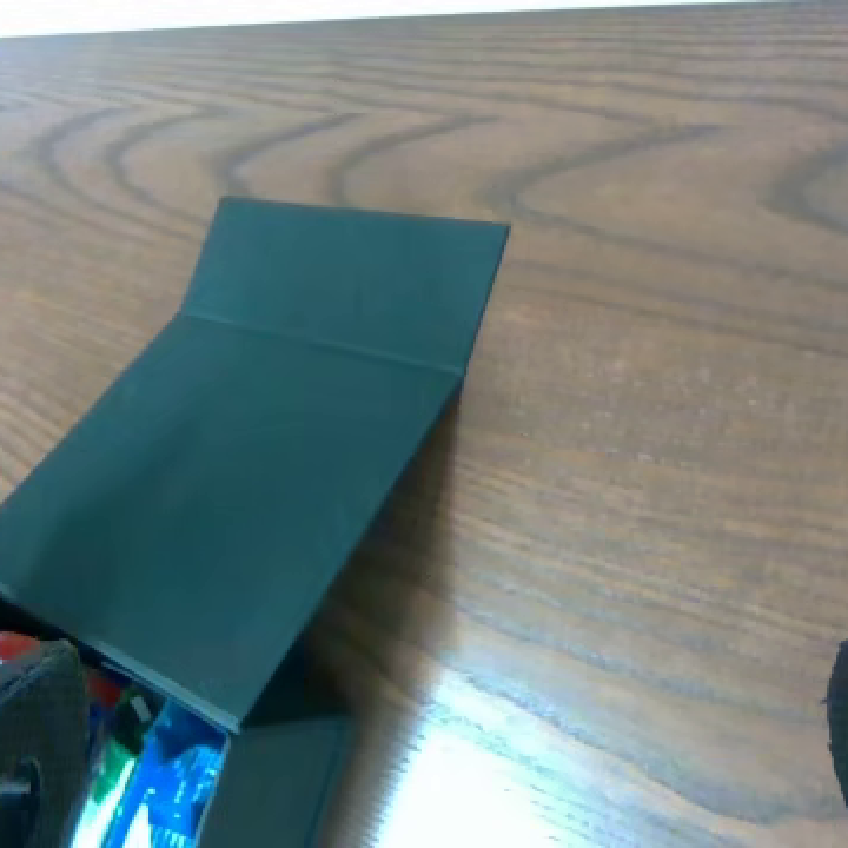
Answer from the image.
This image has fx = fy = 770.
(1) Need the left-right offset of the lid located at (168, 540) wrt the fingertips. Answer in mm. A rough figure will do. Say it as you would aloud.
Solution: Left one hundred twenty-nine millimetres
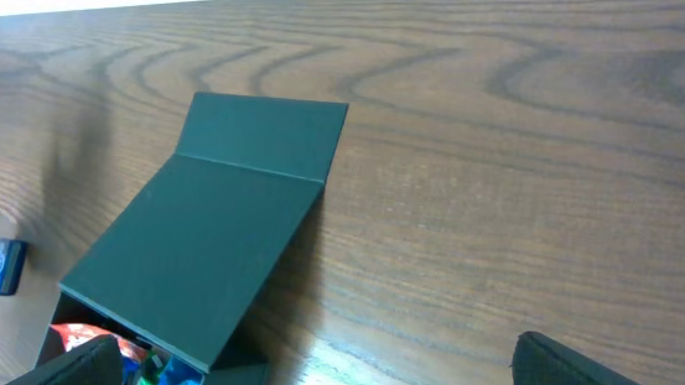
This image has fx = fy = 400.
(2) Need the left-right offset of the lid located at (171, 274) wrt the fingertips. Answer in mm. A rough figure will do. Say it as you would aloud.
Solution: Left one hundred twenty-three millimetres
